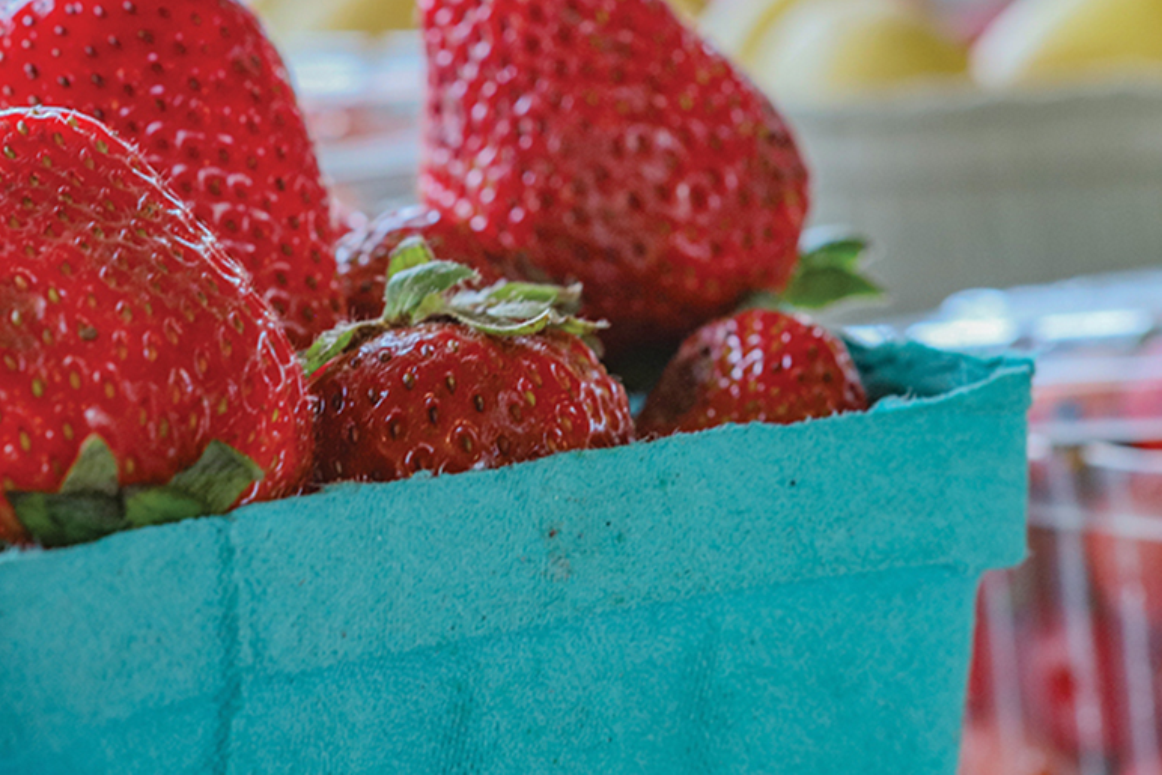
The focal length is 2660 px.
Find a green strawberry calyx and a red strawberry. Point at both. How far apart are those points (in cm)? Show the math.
Green strawberry calyx: pixel (456, 304), depth ≈ 29.3 cm
Red strawberry: pixel (35, 345), depth ≈ 26.2 cm
Gap across the image ≈ 4.1 cm
Depth gap = 29.3 - 26.2 = 3.1 cm
Distance = √(gap across the image² + depth gap²) = √(4.1² + 3.1²) = 5.1 cm
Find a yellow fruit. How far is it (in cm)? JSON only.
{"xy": [1113, 23], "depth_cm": 64.7}
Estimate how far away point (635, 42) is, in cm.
32.5
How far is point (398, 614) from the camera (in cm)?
26.9
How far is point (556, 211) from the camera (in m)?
0.32
